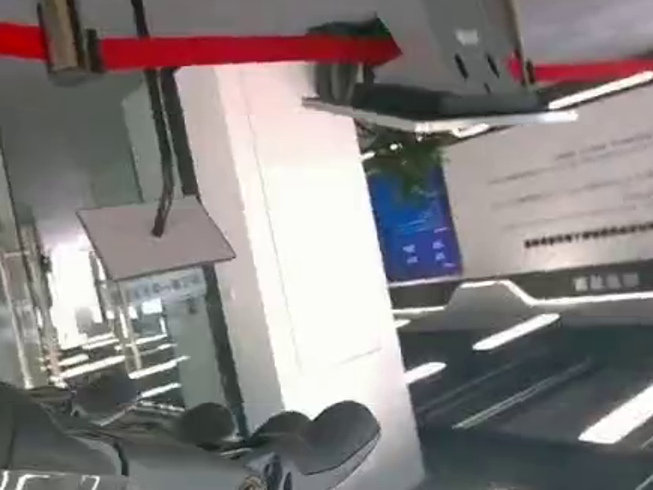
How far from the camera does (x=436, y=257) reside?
29.204 ft

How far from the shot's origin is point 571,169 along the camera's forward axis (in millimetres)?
7617

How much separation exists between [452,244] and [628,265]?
2.052m

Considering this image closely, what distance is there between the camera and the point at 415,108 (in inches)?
47.65

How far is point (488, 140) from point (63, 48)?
25.338ft

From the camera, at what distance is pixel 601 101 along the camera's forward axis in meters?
7.331

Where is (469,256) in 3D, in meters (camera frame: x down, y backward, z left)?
(0.150, -8.608, -1.749)

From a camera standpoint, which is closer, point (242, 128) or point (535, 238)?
point (242, 128)

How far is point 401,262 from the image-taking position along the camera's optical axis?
9.259m

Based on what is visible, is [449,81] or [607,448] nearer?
[449,81]

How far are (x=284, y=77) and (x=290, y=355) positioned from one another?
1.548m

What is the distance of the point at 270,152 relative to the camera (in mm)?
3559

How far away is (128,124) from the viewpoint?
3.998 meters

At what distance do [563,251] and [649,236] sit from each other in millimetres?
875

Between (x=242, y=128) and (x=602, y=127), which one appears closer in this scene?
(x=242, y=128)

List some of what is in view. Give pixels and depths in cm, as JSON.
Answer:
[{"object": "wall panel", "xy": [622, 185], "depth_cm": 733.0}]

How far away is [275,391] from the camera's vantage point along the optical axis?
3423 mm

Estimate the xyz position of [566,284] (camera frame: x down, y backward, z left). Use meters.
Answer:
(0.459, -7.843, -2.658)
